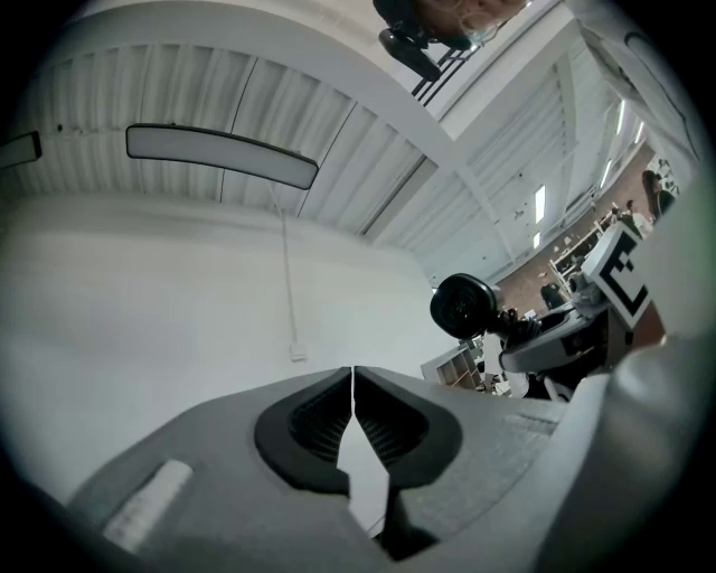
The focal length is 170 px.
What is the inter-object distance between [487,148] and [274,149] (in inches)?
81.69

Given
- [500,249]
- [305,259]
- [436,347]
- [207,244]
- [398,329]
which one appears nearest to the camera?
[207,244]

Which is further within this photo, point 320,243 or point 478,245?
point 478,245

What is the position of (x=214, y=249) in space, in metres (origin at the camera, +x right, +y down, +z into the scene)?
(-0.938, -0.240, 0.902)

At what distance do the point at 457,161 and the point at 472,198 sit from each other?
0.946m

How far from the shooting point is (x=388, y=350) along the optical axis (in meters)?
1.264

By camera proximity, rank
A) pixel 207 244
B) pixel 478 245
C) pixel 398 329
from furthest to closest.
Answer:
1. pixel 478 245
2. pixel 398 329
3. pixel 207 244

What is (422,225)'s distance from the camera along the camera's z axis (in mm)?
2151

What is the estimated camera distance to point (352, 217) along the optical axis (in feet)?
5.764

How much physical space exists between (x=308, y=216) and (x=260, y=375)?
1.422 m

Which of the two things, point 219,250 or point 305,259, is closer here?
point 219,250

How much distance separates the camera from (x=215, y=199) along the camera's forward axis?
1073 millimetres

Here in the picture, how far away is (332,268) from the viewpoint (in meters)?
1.420

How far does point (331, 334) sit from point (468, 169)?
2.064m

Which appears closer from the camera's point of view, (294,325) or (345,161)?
(294,325)

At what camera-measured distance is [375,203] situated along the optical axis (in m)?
1.666

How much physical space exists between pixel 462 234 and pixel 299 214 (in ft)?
8.587

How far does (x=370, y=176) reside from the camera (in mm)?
1385

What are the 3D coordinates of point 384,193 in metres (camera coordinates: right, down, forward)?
(0.274, -0.945, 1.586)

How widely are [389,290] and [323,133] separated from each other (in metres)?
1.481

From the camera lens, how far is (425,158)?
1319 millimetres

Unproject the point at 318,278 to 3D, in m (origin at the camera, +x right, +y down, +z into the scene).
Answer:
(-0.299, -0.057, 1.273)

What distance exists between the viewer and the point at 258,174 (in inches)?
31.08
